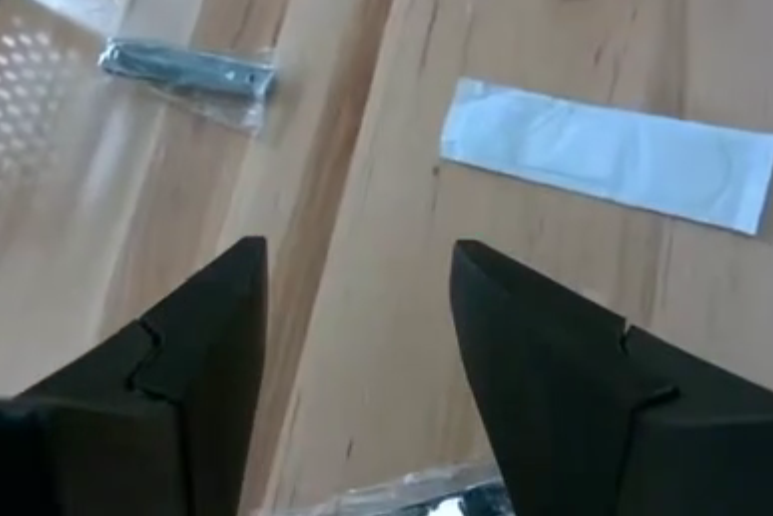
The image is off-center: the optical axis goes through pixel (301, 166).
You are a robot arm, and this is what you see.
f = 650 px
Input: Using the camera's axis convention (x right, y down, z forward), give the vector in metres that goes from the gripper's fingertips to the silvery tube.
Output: (-0.056, -0.057, 0.150)
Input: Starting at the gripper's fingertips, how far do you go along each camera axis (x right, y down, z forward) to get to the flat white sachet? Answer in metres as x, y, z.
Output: (0.080, -0.021, 0.081)
